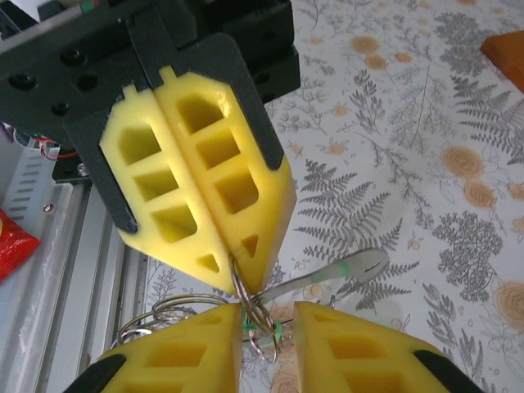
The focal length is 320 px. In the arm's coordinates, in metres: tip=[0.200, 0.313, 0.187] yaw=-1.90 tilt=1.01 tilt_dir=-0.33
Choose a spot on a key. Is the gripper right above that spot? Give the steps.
Key: pixel (340, 272)
Spot straight below the gripper: (268, 322)
Gap right in the image ≈ 0.062 m
Gap up in the image ≈ 0.071 m
Image right, in the arm's axes = (cos(yaw), sin(yaw)) = (cos(-1.90), sin(-1.90)) = (-0.323, -0.946)
Image up, in the arm's axes = (-sin(yaw), cos(yaw)) = (0.946, -0.323)
Move = gap right × image right + gap up × image up = 0.062 × (-0.323, -0.946) + 0.071 × (0.946, -0.323) = (0.047, -0.082) m
Goal = tip + move = (0.200, 0.313) + (0.047, -0.082) = (0.247, 0.231) m
Length of the move = √(0.047² + (-0.082)²) = 0.095 m
Lined up (within 0.02 m)? 0.095 ≥ 0.02, so no
